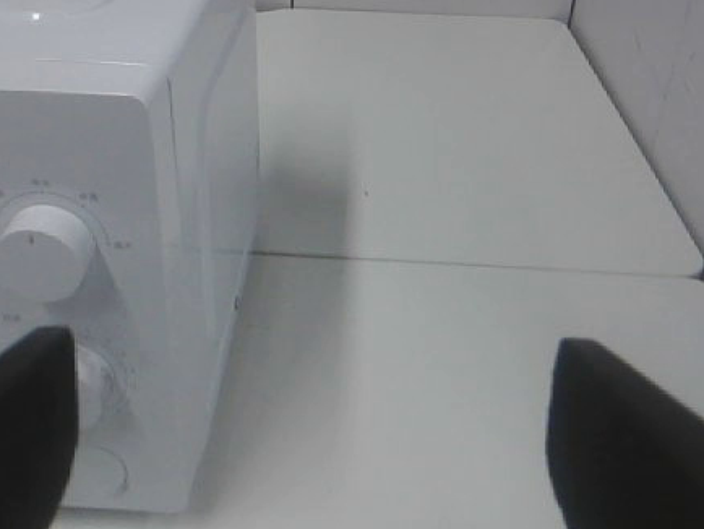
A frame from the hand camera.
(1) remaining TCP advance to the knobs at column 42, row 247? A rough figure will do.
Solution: 19 cm.
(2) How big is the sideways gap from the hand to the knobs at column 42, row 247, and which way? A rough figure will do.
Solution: Left 10 cm.
